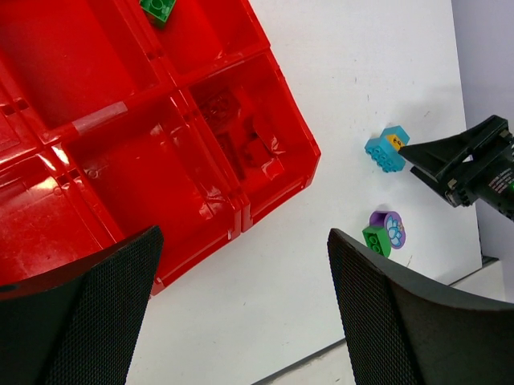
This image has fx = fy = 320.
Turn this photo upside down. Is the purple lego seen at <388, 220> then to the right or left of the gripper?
Left.
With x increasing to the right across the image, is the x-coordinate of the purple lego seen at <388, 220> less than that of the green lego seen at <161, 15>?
No.
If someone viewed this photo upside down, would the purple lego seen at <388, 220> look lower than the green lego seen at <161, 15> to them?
No.
